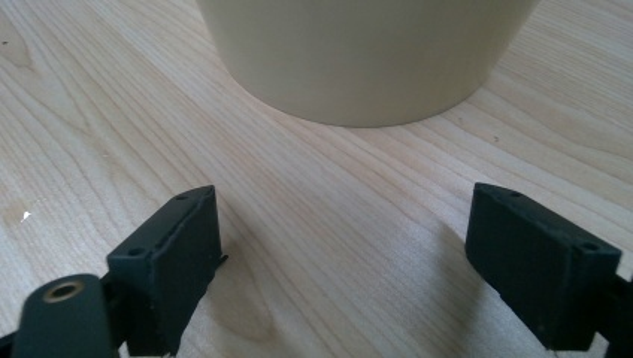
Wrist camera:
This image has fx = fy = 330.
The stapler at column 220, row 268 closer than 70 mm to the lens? I can't spot any stapler.
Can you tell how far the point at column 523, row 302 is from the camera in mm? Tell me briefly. 70 mm, roughly.
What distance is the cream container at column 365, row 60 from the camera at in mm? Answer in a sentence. The camera is 97 mm from the cream container at column 365, row 60.
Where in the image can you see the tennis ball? No tennis ball in view, so I can't say.
